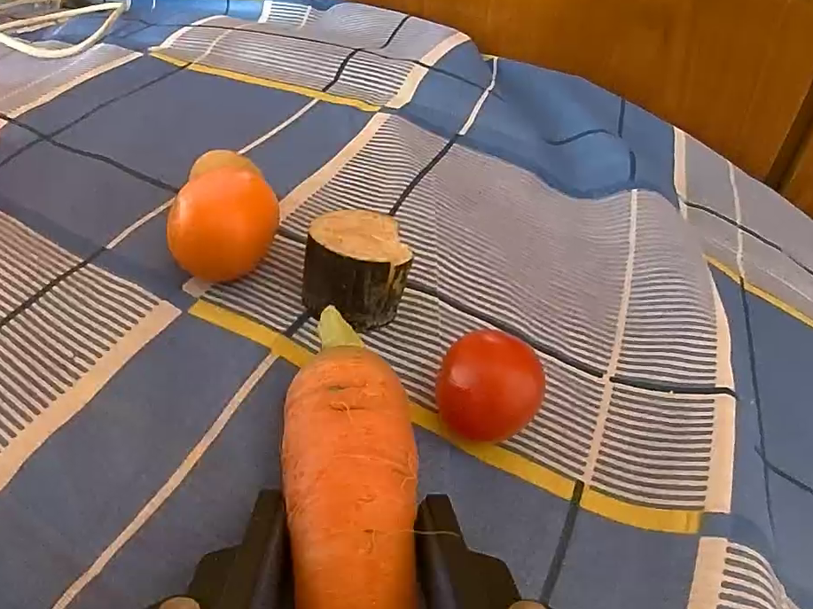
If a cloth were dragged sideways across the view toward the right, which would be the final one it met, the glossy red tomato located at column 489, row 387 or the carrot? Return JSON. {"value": "the glossy red tomato"}
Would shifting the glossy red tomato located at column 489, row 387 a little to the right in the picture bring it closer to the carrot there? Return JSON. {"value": "no"}
